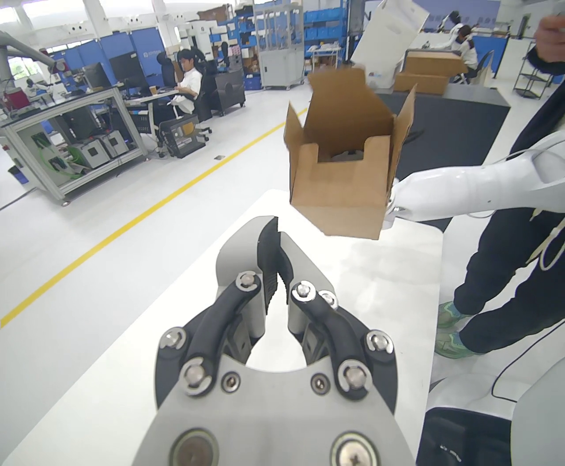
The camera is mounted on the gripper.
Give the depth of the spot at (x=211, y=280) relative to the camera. The spot at (x=211, y=280) is at a depth of 0.55 meters.
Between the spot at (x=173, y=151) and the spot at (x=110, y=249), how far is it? A string stretched from the spot at (x=110, y=249) to the spot at (x=173, y=151) would measure 1.62 meters.
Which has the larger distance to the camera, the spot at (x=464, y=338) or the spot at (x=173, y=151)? From the camera's viewpoint, the farther of the spot at (x=464, y=338) and the spot at (x=173, y=151) is the spot at (x=173, y=151).
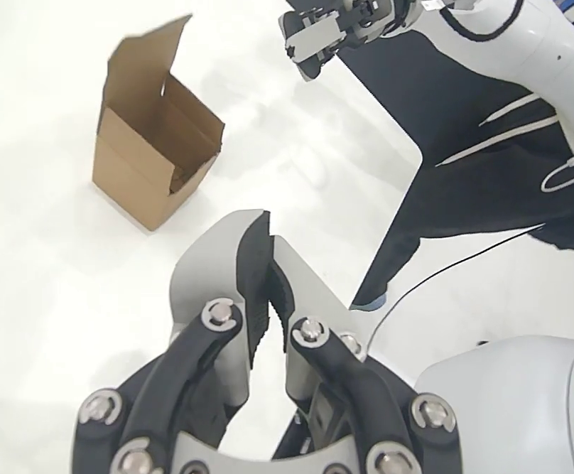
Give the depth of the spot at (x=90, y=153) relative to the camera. The spot at (x=90, y=153) is at a depth of 0.35 meters.
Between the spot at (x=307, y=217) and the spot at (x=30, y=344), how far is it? A string stretched from the spot at (x=30, y=344) to the spot at (x=307, y=217) would measure 0.34 meters.
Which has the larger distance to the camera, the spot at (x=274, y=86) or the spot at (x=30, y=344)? From the camera's viewpoint, the farther of the spot at (x=274, y=86) and the spot at (x=30, y=344) is the spot at (x=274, y=86).
